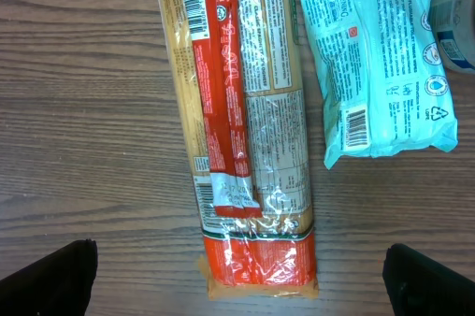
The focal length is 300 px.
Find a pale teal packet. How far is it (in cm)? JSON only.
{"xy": [389, 114], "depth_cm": 18.2}
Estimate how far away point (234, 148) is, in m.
0.183
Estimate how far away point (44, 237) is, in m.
0.282
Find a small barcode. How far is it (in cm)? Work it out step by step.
Location: (358, 139)
Edges: (357, 108), (357, 149)
Apparent size = 149 - 108 = 41 px
Real size ≈ 2.7 cm
Distance from the camera = focal length · real size / apparent size = 300 · 2.7 / 41 = 19.8 cm
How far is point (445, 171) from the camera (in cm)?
20.8
